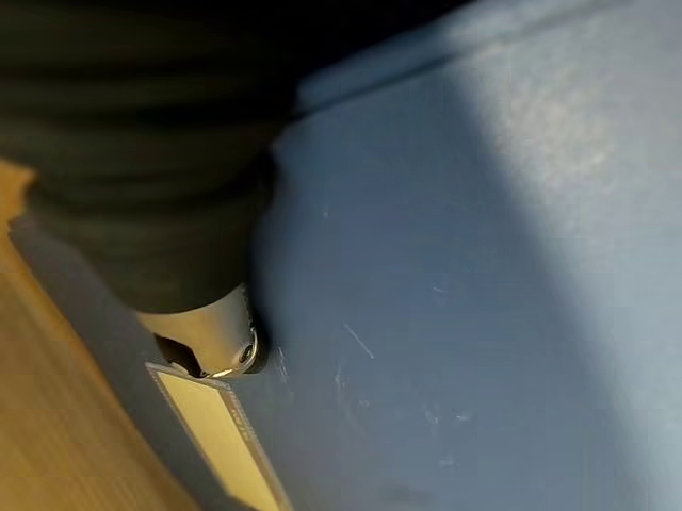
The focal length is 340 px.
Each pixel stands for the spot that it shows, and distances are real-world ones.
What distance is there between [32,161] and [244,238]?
0.131ft

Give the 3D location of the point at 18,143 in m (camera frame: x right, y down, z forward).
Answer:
(-0.050, -0.021, 0.055)

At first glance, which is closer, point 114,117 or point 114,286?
point 114,117

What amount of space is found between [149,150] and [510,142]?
0.059 meters

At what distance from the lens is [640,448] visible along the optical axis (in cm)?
7.5

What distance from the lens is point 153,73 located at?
0.051 metres

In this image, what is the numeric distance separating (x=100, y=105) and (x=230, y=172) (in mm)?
22

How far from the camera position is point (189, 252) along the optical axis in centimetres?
7.4

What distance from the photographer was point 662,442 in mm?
71

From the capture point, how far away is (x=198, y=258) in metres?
0.076

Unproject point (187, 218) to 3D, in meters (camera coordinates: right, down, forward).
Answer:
(-0.027, -0.010, 0.067)

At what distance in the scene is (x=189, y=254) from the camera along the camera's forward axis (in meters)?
0.075

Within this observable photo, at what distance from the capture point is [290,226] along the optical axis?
0.269ft

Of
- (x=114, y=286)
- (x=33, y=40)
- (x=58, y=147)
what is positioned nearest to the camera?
(x=33, y=40)

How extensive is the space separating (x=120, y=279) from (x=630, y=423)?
0.112 meters

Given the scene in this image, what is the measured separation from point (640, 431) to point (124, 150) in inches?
4.30

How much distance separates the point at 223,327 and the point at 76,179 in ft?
0.167

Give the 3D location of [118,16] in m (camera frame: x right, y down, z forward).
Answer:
(-0.024, -0.029, 0.039)

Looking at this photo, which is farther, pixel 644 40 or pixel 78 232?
pixel 78 232

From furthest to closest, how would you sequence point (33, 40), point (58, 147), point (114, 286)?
1. point (114, 286)
2. point (58, 147)
3. point (33, 40)

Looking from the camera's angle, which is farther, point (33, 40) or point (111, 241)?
point (111, 241)

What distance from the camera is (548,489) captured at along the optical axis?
9.9 cm

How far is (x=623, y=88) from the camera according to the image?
0.042 metres
